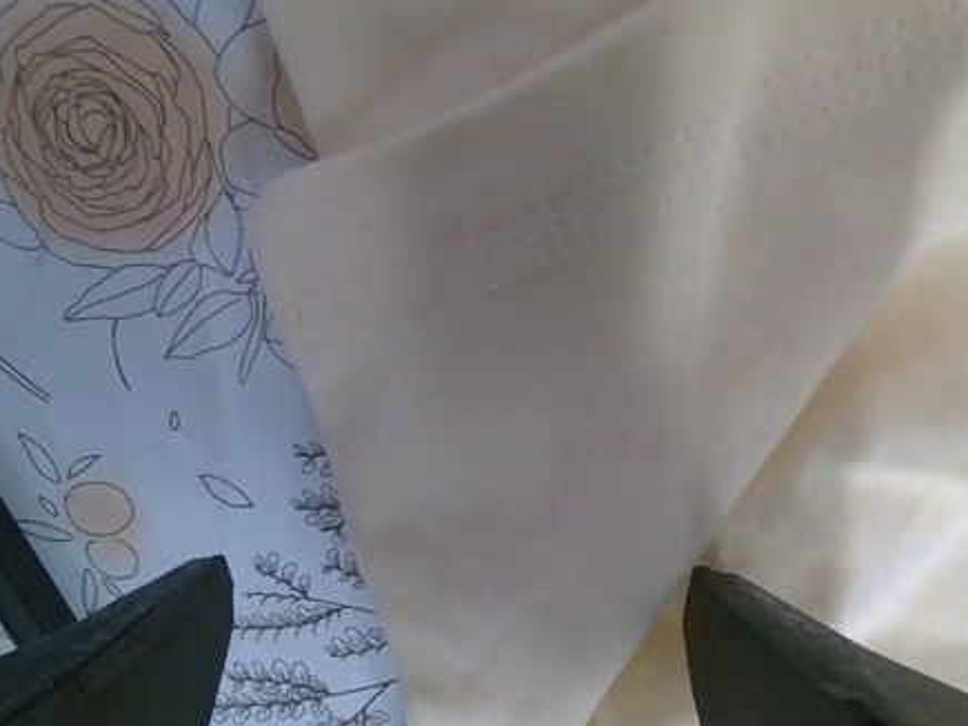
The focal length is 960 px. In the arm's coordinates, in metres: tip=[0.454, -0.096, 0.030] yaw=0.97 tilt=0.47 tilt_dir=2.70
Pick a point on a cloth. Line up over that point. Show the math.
Cloth: at (844, 274)
Where the gripper would land: (452, 592)
Gap right in the image ~ 0.051 m
Gap up in the image ~ 0.052 m
Image right, in the arm's axes = (cos(yaw), sin(yaw)) = (cos(0.97), sin(0.97)) = (0.565, 0.825)
Image up, in the arm's axes = (-sin(yaw), cos(yaw)) = (-0.825, 0.565)
Move = gap right * image right + gap up * image up = 0.051 * (0.565, 0.825) + 0.052 * (-0.825, 0.565) = (-0.014, 0.071) m
New position = tip + move = (0.454, -0.096) + (-0.014, 0.071) = (0.440, -0.025) m
Length of the move = sqrt((-0.014)**2 + 0.071**2) = 0.072 m
Lined up to begin with (within 0.02 m)? 0.072 >= 0.02, so no
